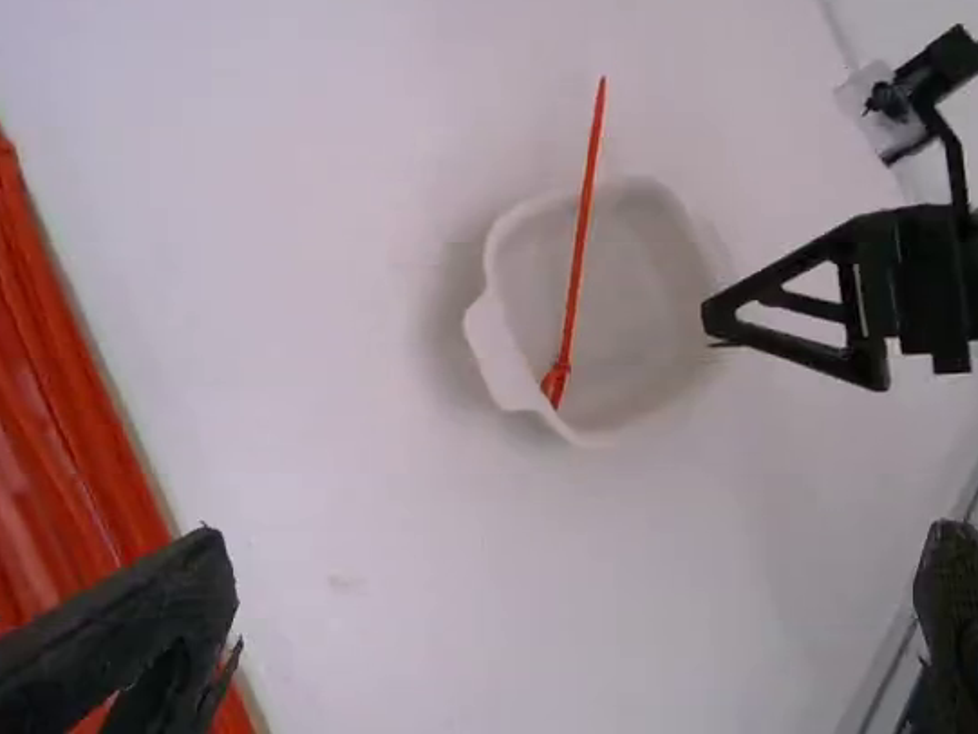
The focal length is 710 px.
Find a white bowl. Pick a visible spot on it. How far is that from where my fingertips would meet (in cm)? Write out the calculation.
Where the fingertips would meet: at (577, 563), depth ≈ 9.5 cm
White bowl: at (649, 272), depth ≈ 50.0 cm
Ahead = object depth - fingertip depth = 50.0 - 9.5 = 40.5 cm
Right of the fingertips ≈ 5.3 cm
Down from the fingertips ≈ -5.9 cm
Distance = sqrt(ahead^2 + right^2 + down^2) = sqrt(40.5^2 + 5.3^2 + (-5.9)^2) = 41.3 cm
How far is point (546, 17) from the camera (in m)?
0.521
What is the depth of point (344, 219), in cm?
36.2
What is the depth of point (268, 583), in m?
0.290
